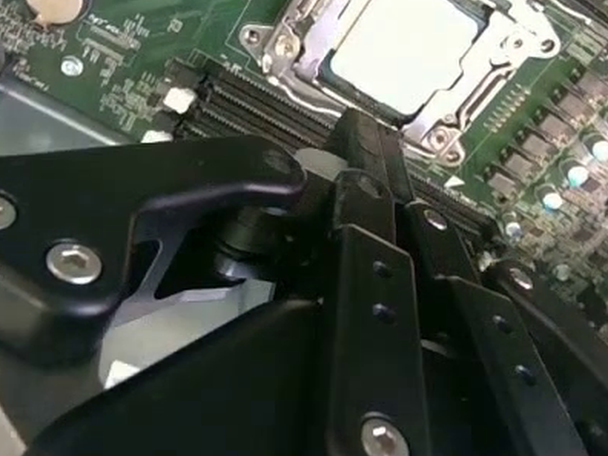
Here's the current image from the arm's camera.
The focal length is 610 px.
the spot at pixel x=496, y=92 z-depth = 23.3 centimeters
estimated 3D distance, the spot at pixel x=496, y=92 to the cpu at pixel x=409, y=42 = 4.5 centimeters
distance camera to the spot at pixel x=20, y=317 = 6.7 centimeters
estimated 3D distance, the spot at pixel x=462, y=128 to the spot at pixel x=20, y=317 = 19.9 centimeters
